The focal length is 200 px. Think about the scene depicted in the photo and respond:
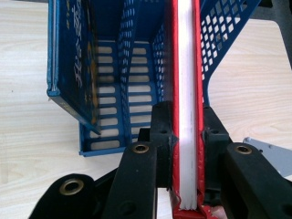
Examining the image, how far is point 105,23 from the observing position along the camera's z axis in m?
0.410

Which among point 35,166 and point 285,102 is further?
point 285,102

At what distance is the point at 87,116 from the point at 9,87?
260mm

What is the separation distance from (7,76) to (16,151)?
0.493ft

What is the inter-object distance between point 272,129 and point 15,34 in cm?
66.1

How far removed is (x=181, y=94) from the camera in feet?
0.294

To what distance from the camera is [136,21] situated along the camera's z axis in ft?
0.889

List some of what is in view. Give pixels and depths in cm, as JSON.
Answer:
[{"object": "raised red book", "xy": [185, 91], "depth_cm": 9.0}, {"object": "blue rack", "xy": [231, 41], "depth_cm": 31.6}]

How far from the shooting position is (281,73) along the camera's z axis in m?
0.571

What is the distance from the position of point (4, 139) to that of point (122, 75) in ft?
0.813

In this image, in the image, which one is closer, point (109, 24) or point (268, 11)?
point (109, 24)

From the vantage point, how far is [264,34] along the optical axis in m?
0.590

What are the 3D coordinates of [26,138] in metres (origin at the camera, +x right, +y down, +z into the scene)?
(-0.225, 0.055, 0.394)

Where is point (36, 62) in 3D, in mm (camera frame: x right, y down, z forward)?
(-226, -97, 428)

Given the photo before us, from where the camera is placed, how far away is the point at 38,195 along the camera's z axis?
0.376m

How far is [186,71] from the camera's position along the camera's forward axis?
0.092 meters

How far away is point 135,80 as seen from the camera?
46.4 cm

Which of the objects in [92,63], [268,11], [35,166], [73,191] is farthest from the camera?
[268,11]
